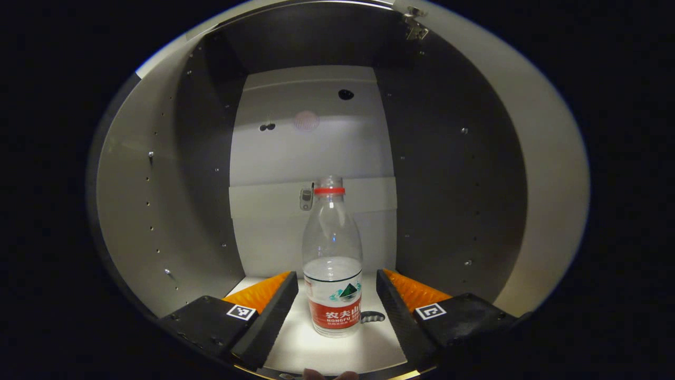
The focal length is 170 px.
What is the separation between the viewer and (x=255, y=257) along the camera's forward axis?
0.316m

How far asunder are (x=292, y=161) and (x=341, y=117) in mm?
157

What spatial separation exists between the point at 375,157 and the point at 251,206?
0.945 feet

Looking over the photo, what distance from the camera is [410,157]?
10.42 inches

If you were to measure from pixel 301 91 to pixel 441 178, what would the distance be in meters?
0.370

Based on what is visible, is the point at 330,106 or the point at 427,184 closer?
the point at 427,184

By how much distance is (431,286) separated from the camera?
188mm

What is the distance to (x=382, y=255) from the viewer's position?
341 millimetres

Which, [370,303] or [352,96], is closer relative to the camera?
[370,303]

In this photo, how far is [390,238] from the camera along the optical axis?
1.123 feet

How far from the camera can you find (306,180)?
0.333m

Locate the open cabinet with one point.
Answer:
(453, 174)

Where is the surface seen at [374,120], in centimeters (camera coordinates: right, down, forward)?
(8.9, -19.0, 35.4)

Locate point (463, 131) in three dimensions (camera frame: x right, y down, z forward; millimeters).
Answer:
(135, -74, 131)

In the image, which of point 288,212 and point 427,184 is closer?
point 427,184

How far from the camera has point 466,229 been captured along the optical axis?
0.139m

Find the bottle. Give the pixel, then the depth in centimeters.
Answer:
(332, 264), 14.1 centimeters

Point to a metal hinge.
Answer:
[415,29]

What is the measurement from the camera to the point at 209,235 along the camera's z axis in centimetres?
22.0

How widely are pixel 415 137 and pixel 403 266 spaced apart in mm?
282
